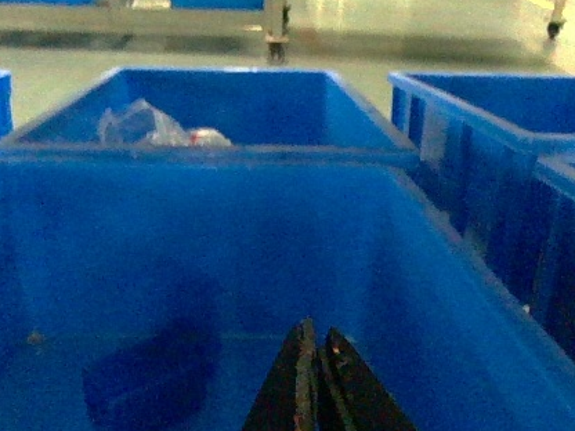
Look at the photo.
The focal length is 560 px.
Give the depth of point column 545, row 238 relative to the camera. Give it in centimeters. Looks like 47.4 centimeters.
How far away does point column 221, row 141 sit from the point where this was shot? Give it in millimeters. Approximately 768 millimeters.
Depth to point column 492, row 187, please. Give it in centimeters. Somewhere near 54.4 centimeters.
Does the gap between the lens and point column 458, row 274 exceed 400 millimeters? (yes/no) no
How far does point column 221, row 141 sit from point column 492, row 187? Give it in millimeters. About 373 millimeters.
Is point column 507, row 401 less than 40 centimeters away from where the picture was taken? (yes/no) yes
